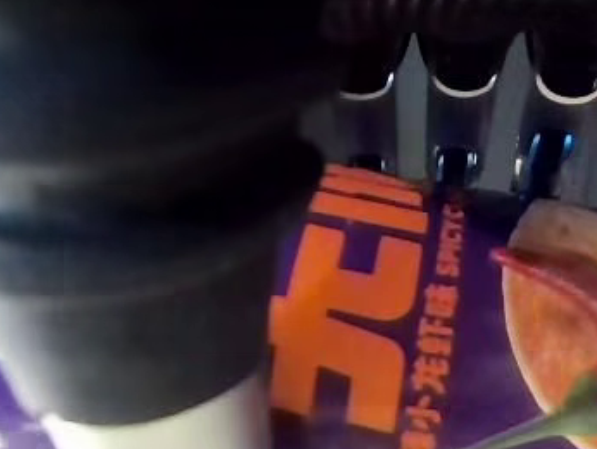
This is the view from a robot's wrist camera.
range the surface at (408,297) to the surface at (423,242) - 1.1 centimeters
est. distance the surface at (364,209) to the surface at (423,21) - 3.7 centimeters
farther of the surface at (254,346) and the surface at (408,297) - The surface at (408,297)
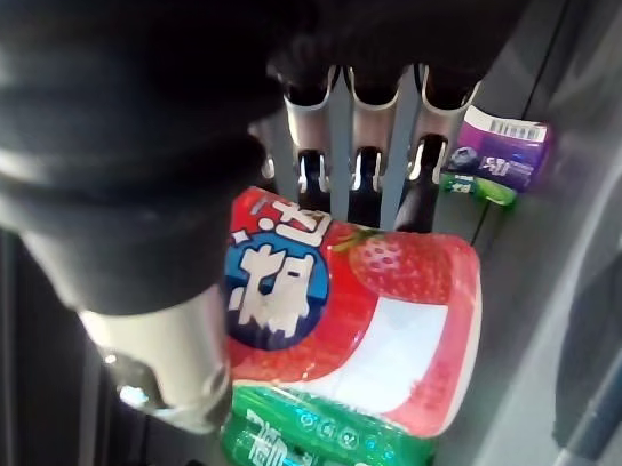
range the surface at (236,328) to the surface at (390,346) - 4.2 centimeters
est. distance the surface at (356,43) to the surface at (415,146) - 6.7 centimeters
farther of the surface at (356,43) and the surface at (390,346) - The surface at (390,346)
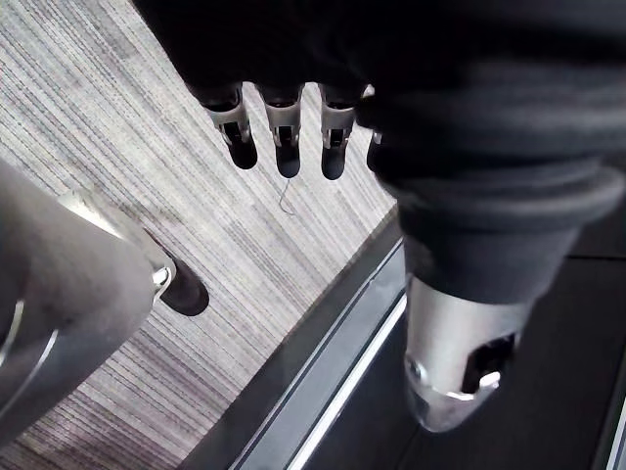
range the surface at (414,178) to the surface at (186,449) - 64.1 centimeters
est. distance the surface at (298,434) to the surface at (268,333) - 19.2 centimeters
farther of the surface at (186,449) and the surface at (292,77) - The surface at (186,449)
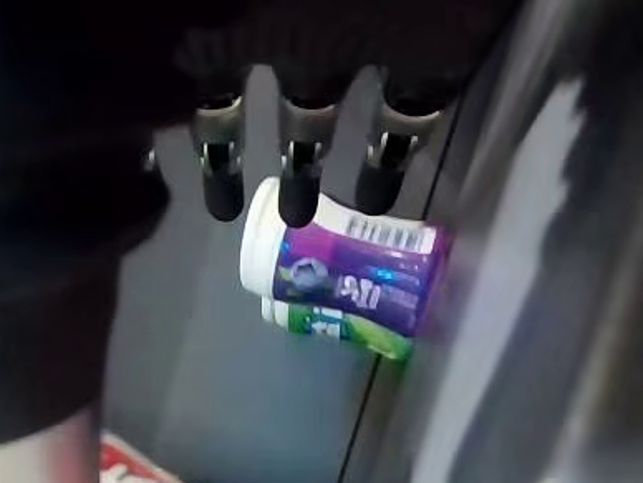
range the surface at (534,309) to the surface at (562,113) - 4.9 centimeters
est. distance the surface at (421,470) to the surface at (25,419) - 13.2 centimeters
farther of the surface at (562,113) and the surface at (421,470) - The surface at (421,470)
